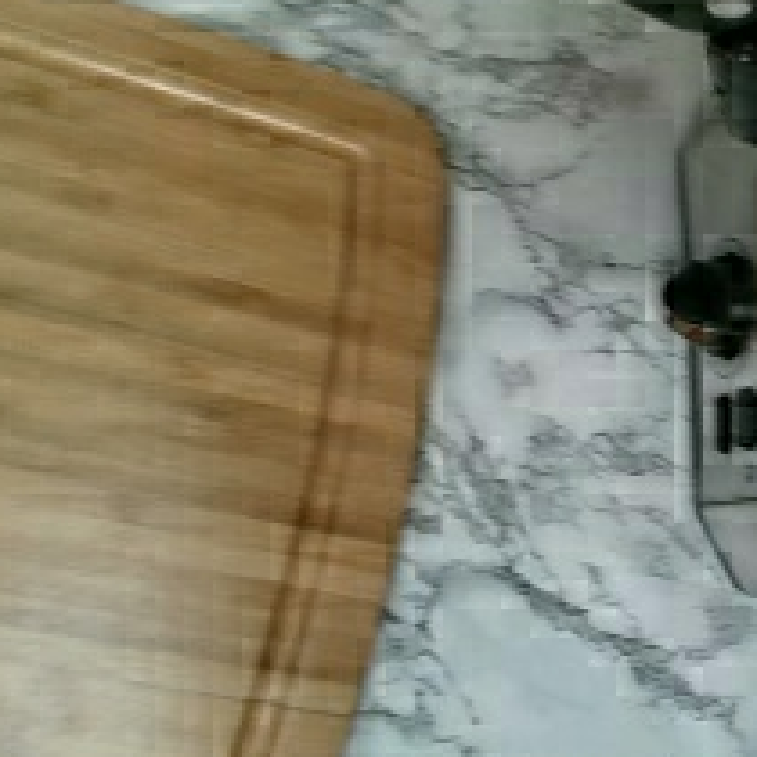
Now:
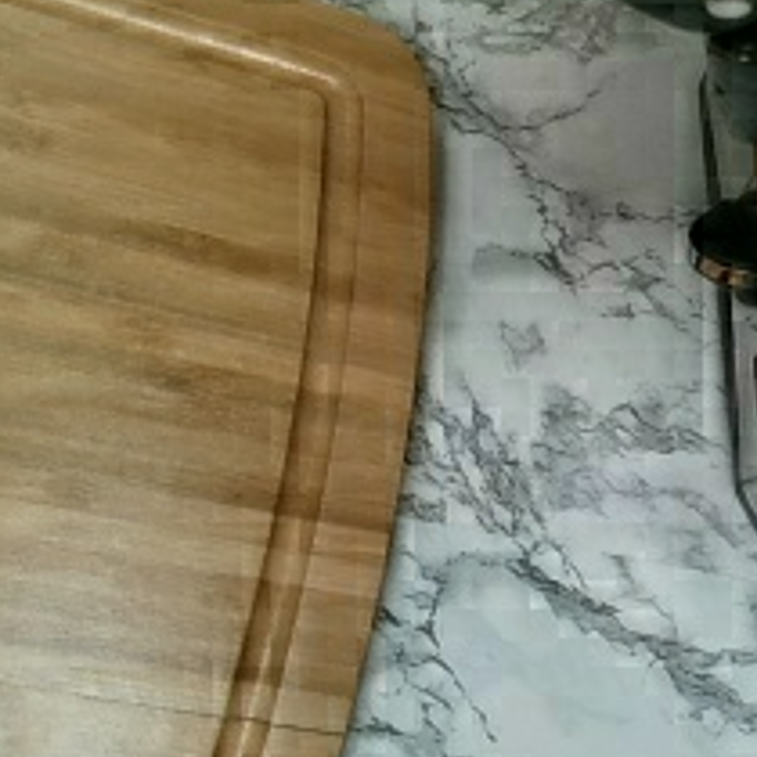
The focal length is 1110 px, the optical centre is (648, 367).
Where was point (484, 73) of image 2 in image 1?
[489, 137]
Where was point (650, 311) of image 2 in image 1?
[627, 350]
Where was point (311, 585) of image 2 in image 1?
[326, 589]
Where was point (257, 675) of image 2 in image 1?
[277, 665]
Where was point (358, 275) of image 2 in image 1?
[375, 321]
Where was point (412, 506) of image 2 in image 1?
[412, 519]
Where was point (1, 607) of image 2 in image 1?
[64, 603]
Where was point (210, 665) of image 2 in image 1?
[238, 656]
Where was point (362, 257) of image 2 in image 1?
[378, 305]
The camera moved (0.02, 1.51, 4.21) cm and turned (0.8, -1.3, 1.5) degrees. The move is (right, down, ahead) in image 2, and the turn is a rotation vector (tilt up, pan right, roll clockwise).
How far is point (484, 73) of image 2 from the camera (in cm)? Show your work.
Match in image 1: (489, 137)
Lens distortion: small
Corrected for the turn = (489, 137) rotated by (-0.8, 1.3, -1.5) degrees = (509, 158)
Disparity in y = 158 − 73 = 85 px
Pixels from centre = 158 − 367 = -209 px
Depth = (focal length × move down − pixels from centre × move ahead) ÷ disparity = (1110 × 1.51 − (-209) × 4.21) ÷ 85 = (1676.1 − (-879.89)) ÷ 85 = 2555.99 ÷ 85 = 30.1 cm
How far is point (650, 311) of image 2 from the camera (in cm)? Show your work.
Match in image 1: (627, 350)
Lens distortion: small
Corrected for the turn = (627, 350) rotated by (-0.8, 1.3, -1.5) degrees = (652, 366)
Disparity in y = 366 − 311 = 55 px
Pixels from centre = 366 − 367 = -1 px
Depth = (focal length × move down − pixels from centre × move ahead) ÷ disparity = (1110 × 1.51 − (-1) × 4.21) ÷ 55 = (1676.1 − (-4.21)) ÷ 55 = 1680.31 ÷ 55 = 30.6 cm
